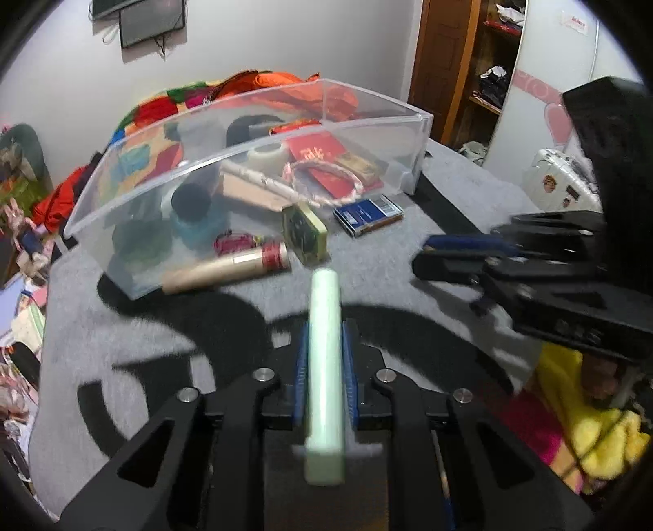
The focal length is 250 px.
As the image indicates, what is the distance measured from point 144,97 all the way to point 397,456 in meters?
1.85

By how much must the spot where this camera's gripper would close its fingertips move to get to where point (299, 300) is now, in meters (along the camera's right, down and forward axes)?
(-0.015, -0.014, 0.010)

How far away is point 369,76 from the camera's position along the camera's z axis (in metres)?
1.74

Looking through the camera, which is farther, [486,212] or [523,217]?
[486,212]

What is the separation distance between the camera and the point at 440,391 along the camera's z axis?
0.10m

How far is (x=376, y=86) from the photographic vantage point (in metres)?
1.86

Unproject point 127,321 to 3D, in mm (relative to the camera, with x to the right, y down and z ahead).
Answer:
(-132, 38, 124)

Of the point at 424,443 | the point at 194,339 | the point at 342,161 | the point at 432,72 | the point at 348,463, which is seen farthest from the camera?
the point at 432,72

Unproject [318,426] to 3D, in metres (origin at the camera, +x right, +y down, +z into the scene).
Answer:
(-0.003, 0.059, 0.077)

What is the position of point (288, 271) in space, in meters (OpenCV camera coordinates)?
(-0.024, 0.005, 0.155)

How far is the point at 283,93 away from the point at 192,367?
27.5 centimetres

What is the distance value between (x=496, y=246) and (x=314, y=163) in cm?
11.6

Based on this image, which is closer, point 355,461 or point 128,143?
point 355,461

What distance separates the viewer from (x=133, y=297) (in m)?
0.14

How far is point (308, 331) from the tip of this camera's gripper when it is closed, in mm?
17

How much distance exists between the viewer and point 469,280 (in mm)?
109

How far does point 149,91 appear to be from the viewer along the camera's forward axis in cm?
98.1

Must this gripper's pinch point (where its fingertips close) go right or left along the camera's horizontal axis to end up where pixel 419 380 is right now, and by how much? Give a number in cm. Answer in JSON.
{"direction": "right", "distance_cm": 4.6}

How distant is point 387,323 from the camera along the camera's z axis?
131mm

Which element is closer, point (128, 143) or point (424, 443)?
point (424, 443)

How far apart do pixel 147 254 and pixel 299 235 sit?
97 millimetres

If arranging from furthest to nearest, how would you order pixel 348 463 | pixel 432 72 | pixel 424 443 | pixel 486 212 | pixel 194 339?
pixel 432 72, pixel 486 212, pixel 194 339, pixel 348 463, pixel 424 443

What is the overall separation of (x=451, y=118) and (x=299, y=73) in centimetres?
113.9

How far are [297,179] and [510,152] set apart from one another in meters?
1.33

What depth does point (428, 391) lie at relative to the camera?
73 millimetres

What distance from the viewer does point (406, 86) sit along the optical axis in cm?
192.8

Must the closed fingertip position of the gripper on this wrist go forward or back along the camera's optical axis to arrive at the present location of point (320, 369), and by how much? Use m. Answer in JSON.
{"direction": "back", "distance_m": 0.035}
